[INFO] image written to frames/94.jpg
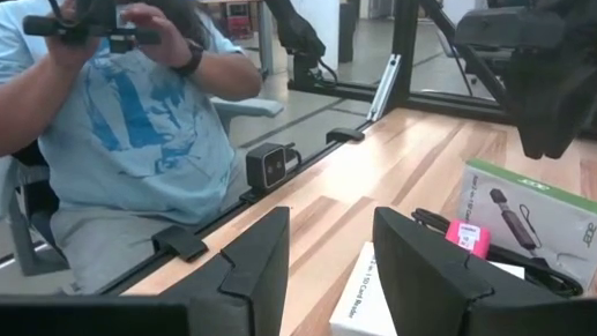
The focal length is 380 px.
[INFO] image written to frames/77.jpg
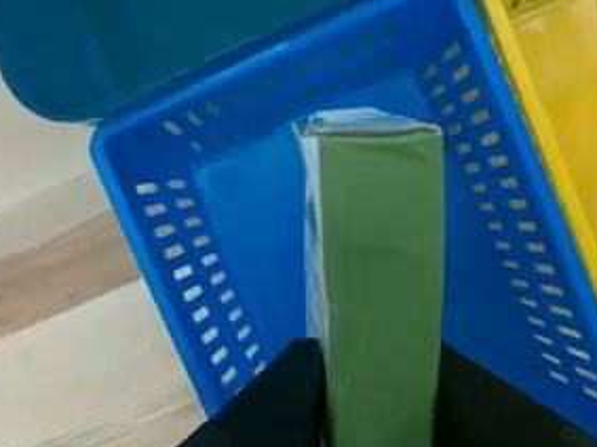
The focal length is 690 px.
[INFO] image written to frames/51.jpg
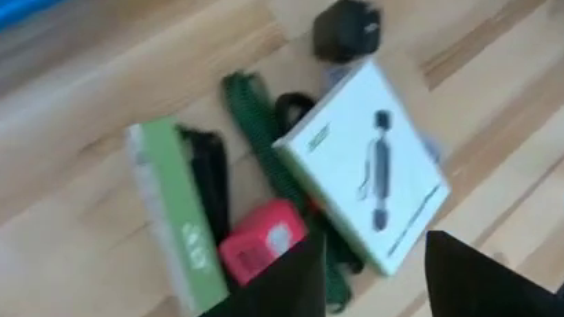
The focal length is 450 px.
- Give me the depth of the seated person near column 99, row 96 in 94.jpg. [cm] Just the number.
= 54.5
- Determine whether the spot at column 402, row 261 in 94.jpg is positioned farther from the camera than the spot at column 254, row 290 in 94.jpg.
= Yes
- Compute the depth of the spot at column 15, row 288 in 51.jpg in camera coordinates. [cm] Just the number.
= 25.6
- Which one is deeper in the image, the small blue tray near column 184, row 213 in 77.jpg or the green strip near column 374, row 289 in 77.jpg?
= small blue tray
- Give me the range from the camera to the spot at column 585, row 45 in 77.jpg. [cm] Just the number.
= 23.9
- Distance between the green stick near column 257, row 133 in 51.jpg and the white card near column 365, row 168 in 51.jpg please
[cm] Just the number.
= 7.1
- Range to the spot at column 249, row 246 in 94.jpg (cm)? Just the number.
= 7.8
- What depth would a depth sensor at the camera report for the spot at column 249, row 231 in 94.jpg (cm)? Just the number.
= 8.7
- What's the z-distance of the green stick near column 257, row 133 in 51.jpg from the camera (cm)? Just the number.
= 28.6
